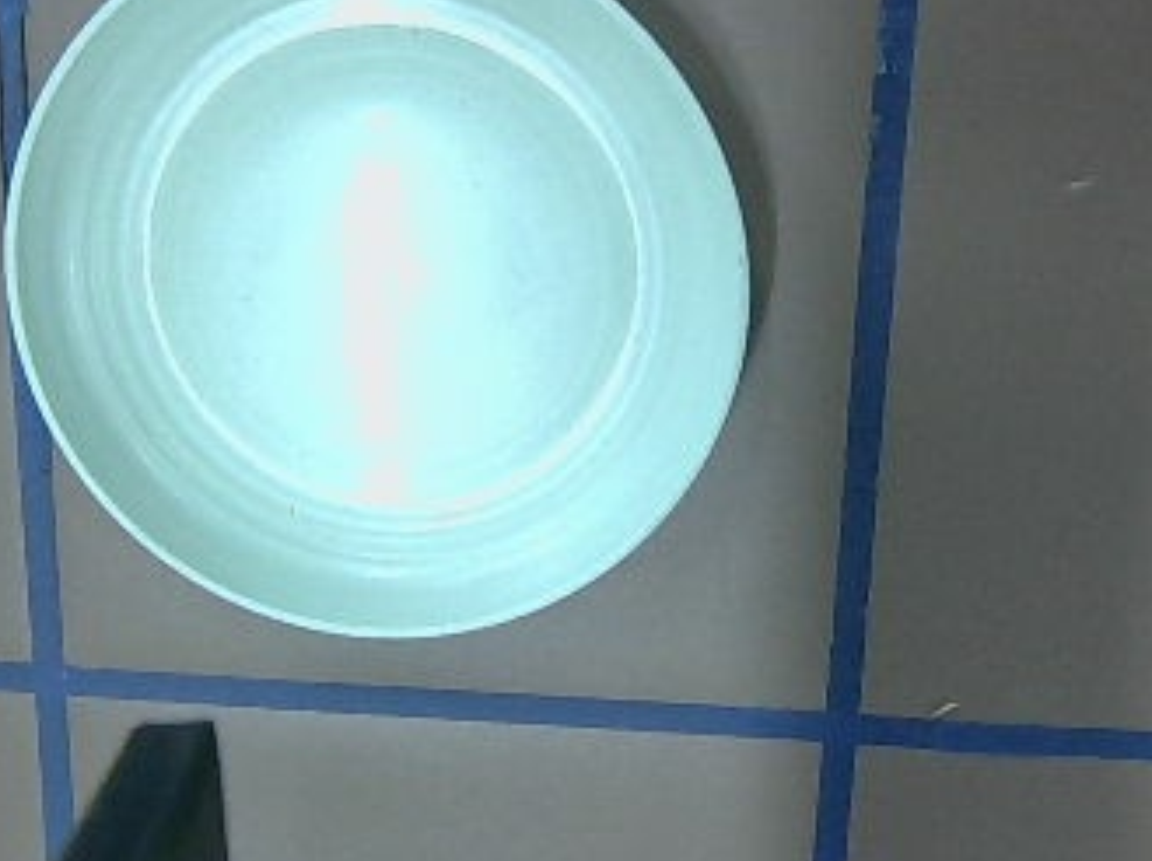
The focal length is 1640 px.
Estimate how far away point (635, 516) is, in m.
0.445
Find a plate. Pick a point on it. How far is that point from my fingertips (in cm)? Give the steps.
Where the fingertips would meet: at (713, 750), depth: about 15.9 cm
Plate: at (376, 232), depth: about 44.5 cm
Ahead = object depth - fingertip depth = 44.5 - 15.9 = 28.6 cm
Right of the fingertips: about -7.1 cm
Down from the fingertips: about -7.1 cm
Straight-line distance = sqrt(ahead^2 + right^2 + down^2) = sqrt(28.6^2 + (-7.1)^2 + (-7.1)^2) = 30.3 cm
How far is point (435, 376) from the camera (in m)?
0.453
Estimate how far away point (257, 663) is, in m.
0.489
